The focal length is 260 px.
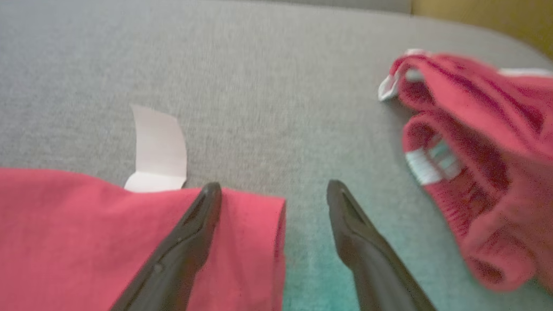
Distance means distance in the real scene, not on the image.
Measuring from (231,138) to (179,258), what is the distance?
83 millimetres

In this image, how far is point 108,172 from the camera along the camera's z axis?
0.126 metres

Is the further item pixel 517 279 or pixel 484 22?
pixel 484 22

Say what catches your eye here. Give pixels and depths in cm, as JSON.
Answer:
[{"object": "red shorts", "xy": [515, 168], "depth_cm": 8.9}]

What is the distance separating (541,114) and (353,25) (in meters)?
0.174

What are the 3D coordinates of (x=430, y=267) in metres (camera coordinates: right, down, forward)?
(0.071, 0.052, 0.119)

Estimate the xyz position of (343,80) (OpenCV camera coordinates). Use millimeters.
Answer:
(46, -51, 182)

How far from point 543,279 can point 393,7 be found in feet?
1.289

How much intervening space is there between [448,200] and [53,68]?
24.3cm

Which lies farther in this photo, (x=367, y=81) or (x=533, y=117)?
(x=367, y=81)

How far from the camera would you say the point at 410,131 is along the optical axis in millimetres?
139

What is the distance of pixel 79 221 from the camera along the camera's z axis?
3.96 inches

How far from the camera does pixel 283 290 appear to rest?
0.105m

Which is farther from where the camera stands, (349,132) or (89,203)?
(349,132)

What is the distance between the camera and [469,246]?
108 mm

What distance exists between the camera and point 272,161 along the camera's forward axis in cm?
14.0

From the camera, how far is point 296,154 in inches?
5.65

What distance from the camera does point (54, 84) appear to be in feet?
0.506
